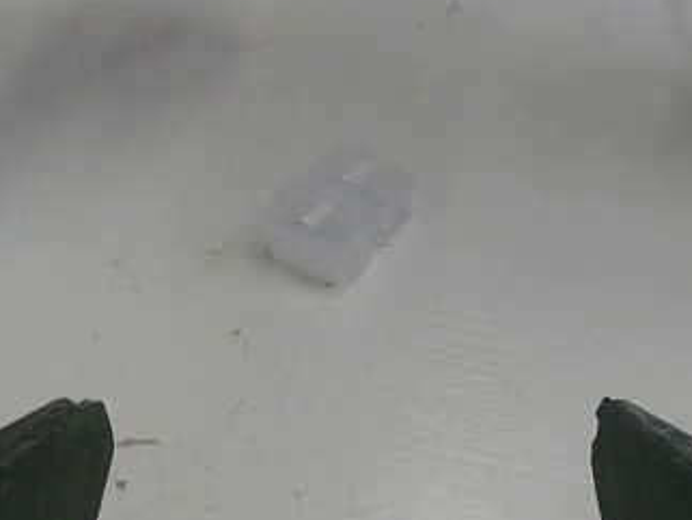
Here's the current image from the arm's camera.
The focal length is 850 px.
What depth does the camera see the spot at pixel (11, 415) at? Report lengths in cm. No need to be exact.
Roughly 30 centimetres
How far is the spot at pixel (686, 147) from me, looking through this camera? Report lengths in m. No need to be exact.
Roughly 0.39 metres
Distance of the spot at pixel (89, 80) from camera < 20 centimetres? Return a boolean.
False
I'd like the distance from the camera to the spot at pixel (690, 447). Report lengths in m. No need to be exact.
Roughly 0.12 metres
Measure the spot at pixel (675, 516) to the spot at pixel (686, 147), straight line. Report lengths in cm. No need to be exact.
Roughly 31 centimetres
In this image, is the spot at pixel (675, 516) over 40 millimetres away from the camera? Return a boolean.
True
